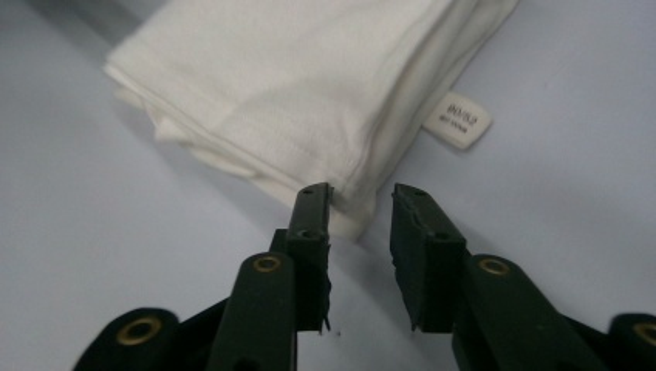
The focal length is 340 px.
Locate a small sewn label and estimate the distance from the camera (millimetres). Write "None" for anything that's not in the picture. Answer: (458, 119), 137 mm
